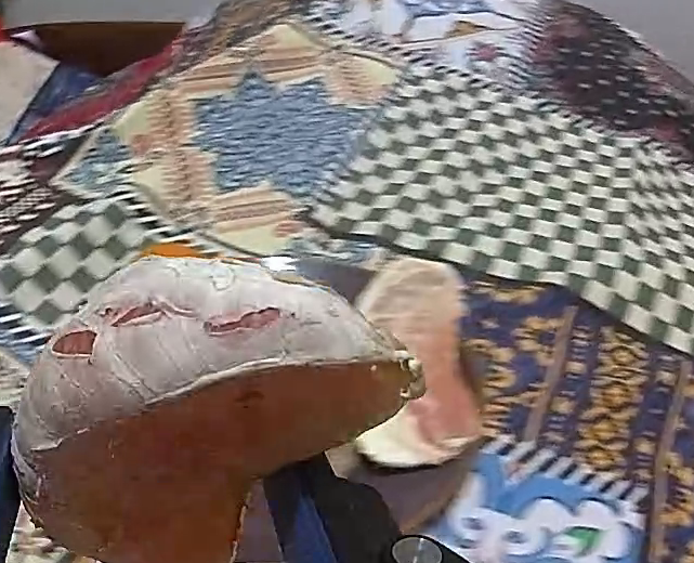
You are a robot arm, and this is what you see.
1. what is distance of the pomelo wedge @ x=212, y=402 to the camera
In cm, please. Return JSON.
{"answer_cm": 9.7}
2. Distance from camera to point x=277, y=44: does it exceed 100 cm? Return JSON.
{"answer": false}
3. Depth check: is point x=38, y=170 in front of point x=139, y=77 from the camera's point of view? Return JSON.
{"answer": true}
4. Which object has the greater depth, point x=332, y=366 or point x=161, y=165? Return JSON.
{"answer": "point x=161, y=165"}
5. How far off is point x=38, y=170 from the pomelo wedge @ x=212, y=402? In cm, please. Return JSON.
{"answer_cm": 38.8}
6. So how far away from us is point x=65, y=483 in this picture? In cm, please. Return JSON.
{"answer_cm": 9.6}
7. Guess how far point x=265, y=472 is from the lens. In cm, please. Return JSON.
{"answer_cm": 10.9}
